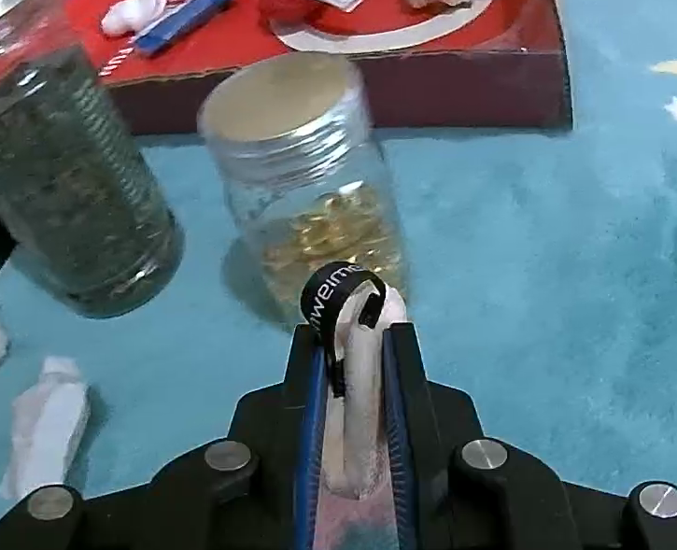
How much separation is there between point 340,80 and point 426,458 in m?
0.086

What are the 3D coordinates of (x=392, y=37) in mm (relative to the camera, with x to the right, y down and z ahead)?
(28, -120, 276)

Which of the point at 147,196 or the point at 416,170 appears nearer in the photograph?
the point at 147,196

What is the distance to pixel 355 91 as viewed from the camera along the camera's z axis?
12.6 centimetres

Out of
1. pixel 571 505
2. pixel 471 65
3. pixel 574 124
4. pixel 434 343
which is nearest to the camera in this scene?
pixel 571 505

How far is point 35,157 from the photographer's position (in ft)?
0.500

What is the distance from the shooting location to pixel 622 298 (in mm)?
159

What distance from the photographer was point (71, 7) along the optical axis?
0.368 meters

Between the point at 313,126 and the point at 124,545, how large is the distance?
9.0 centimetres

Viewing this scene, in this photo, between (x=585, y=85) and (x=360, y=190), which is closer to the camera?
(x=360, y=190)

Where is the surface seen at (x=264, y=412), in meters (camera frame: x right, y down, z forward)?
(-0.012, 0.023, 0.096)

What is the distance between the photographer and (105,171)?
0.563ft

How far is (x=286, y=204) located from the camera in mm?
136

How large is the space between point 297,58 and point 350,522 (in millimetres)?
120

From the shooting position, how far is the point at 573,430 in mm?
139

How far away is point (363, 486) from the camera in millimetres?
121

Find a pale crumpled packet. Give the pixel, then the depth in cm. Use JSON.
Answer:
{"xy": [49, 422], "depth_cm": 14.4}

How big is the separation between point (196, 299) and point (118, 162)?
56mm
